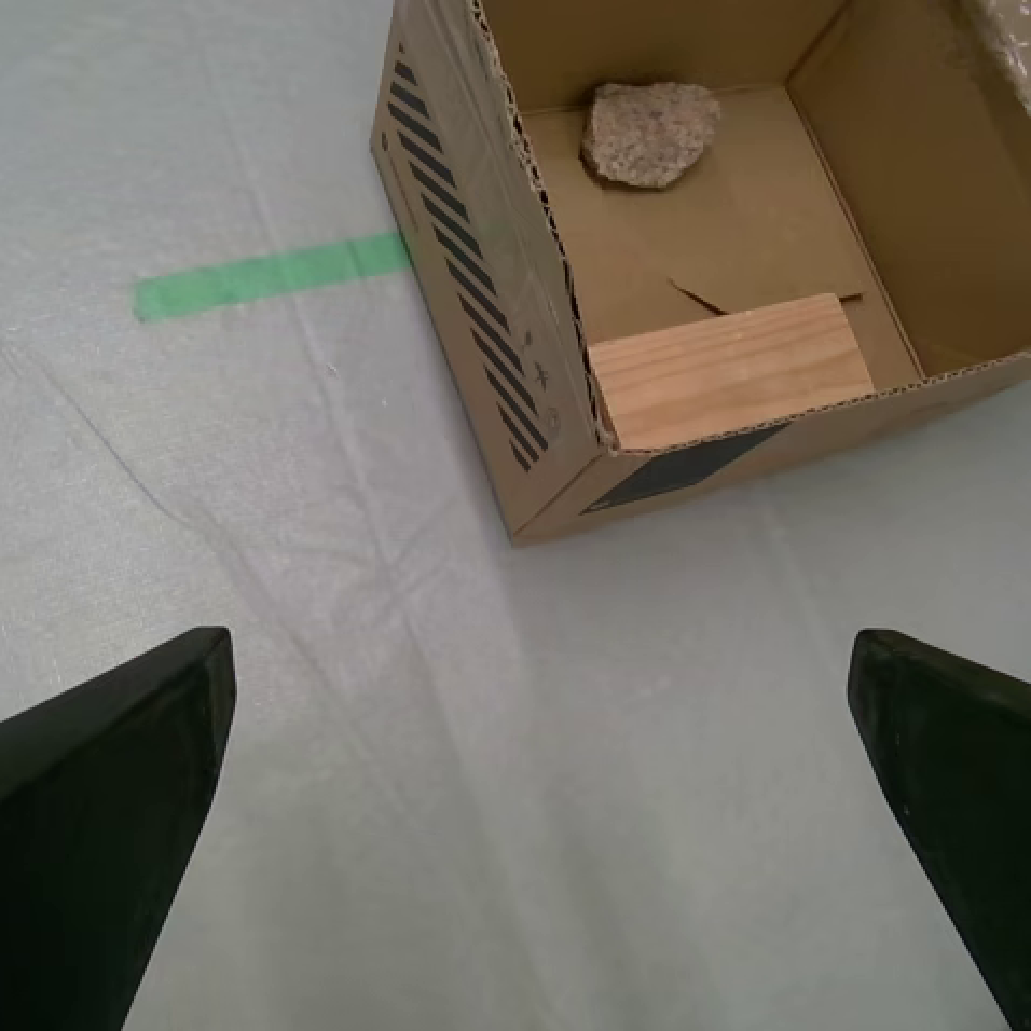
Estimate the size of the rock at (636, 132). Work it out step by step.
Actual size ~ 5.9 cm
Opposite edges: (586, 128), (711, 140)
Size in pixels = sqrt((711 - 586)**2 + (140 - 128)**2) = 126 px
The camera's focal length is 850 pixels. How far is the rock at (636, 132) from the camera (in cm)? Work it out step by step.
Distance from the camera = focal length * actual size / size in pixels = 850 * 5.9 / 126 = 39.8 cm
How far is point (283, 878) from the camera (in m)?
0.284
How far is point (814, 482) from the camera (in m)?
0.371
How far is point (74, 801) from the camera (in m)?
0.070
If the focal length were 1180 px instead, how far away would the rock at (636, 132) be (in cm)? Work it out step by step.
Distance from the camera = focal length * actual size / size in pixels = 1180 * 5.9 / 126 = 55.3 cm
